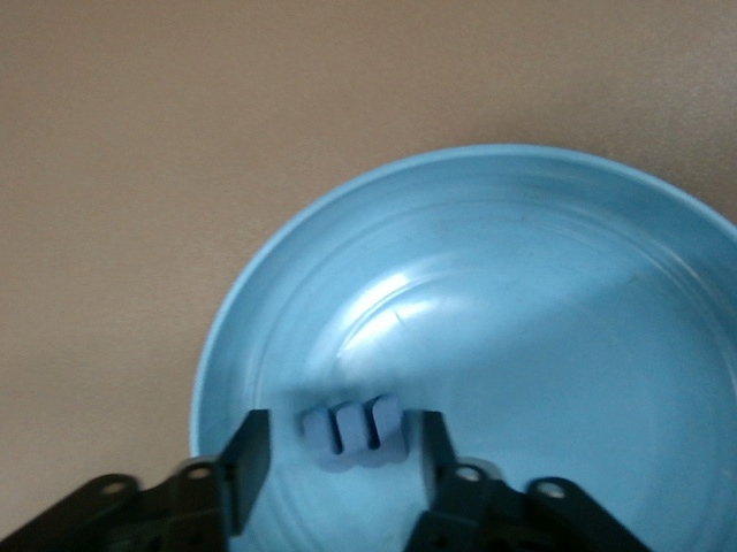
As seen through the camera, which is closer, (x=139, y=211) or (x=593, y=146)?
(x=593, y=146)

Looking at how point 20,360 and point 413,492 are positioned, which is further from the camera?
point 20,360

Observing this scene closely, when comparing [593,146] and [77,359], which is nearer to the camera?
[593,146]

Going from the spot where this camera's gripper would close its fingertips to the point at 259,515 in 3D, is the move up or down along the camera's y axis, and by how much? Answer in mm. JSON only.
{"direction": "down", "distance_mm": 27}

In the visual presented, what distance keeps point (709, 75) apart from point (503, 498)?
0.148 m

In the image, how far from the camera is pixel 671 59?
14.6 cm

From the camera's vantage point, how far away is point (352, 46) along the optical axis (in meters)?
0.163

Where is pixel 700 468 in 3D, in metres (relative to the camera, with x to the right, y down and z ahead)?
(0.109, 0.062, 0.146)

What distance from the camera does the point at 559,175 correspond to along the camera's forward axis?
134 mm

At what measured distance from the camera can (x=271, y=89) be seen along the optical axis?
0.169 metres

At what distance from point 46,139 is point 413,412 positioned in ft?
0.621

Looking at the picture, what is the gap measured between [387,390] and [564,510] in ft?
0.254

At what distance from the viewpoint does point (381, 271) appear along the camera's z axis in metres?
0.160

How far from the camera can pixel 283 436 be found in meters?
0.171

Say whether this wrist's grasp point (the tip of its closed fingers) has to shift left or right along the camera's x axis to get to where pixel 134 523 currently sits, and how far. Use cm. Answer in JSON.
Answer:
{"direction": "left", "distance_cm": 4.5}

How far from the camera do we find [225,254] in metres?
0.179

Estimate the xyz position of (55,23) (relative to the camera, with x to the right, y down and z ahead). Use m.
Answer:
(-0.129, -0.105, 0.181)

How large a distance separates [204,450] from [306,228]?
87 millimetres

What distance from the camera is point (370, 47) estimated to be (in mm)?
162

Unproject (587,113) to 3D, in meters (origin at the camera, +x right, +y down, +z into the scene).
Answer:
(0.074, -0.057, 0.151)

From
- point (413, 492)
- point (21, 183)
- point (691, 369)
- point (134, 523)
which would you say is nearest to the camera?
point (134, 523)

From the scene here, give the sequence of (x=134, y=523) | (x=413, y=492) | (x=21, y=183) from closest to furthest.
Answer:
(x=134, y=523), (x=413, y=492), (x=21, y=183)

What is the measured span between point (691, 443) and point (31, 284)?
26.6 cm

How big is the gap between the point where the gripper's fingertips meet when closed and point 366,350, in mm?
38

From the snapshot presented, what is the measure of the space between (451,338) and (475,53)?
0.101 meters

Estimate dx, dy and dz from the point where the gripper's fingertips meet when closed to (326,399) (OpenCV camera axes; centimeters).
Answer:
(-0.7, -1.7, 0.6)

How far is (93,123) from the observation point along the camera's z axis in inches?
7.20
